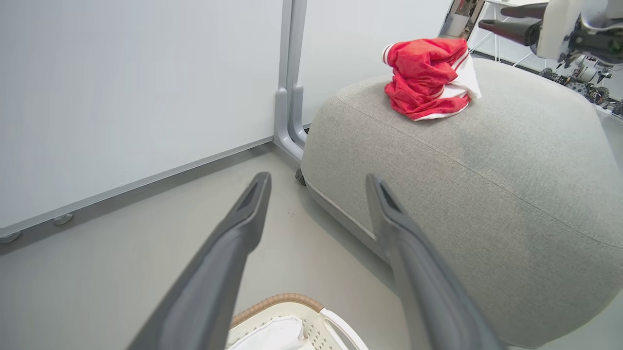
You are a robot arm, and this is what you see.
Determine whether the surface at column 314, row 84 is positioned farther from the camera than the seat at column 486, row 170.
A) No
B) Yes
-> B
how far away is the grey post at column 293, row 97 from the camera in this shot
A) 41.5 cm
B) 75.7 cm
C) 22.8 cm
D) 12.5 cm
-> B
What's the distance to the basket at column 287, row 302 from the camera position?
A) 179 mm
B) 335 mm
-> B
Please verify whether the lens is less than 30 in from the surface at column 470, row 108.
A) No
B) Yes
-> B
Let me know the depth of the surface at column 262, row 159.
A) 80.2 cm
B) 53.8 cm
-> A
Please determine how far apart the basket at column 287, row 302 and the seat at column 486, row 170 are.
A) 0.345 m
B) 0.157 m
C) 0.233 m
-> A
